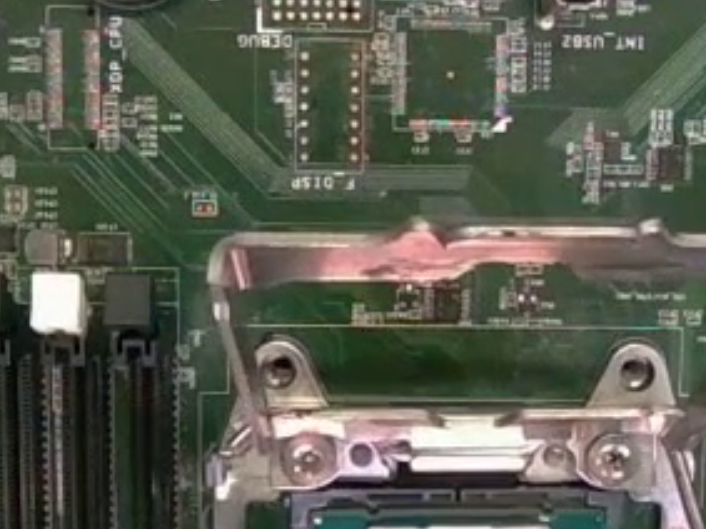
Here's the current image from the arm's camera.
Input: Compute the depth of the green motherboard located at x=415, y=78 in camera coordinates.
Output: 153 mm
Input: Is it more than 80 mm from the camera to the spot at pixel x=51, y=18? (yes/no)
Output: Yes
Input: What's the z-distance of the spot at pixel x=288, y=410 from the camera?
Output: 155 mm
